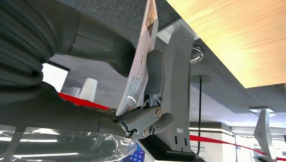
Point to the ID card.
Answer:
[139,64]

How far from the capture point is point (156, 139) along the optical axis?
0.921 meters
